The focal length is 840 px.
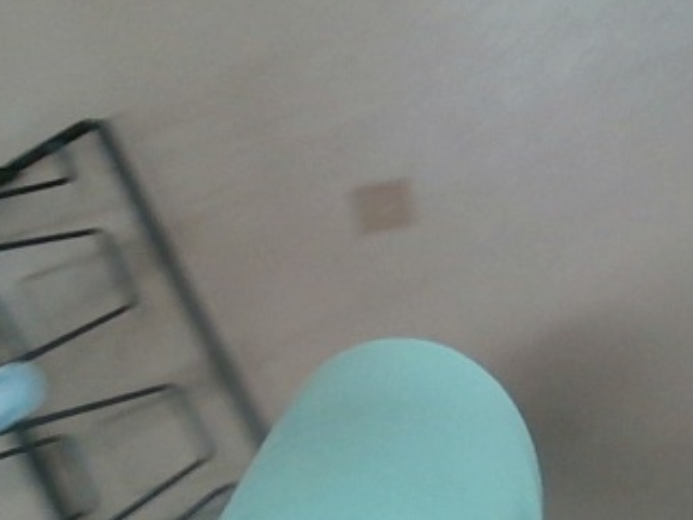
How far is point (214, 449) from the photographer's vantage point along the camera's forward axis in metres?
0.45

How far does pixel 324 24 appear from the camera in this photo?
408mm

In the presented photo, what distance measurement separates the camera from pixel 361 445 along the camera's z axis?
0.15 m

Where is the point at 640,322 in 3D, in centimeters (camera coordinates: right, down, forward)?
(13.8, 2.9, 38.1)

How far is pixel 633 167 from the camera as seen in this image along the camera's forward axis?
1.229ft

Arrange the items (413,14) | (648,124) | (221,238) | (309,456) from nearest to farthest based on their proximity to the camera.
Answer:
(309,456) → (648,124) → (413,14) → (221,238)

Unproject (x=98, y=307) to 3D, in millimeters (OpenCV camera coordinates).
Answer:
(-131, 25, 459)

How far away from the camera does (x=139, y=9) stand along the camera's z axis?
43.3 centimetres

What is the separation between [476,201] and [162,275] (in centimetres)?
16.8

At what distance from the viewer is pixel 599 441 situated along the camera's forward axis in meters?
0.39

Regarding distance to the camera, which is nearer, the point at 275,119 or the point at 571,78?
the point at 571,78

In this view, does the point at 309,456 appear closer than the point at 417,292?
Yes

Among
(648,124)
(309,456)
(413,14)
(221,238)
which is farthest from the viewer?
(221,238)

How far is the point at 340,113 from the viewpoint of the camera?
411 mm

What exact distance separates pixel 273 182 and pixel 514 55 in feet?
0.44

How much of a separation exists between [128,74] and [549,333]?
24.9 cm

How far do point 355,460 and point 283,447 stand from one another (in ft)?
0.07

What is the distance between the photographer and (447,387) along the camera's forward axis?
7.04 inches

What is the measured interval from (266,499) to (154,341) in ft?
1.07

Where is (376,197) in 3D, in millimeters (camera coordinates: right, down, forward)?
(15, -31, 410)

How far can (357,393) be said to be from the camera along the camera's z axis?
17.5cm

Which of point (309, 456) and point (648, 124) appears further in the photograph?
point (648, 124)

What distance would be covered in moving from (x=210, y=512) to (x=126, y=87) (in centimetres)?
22.7
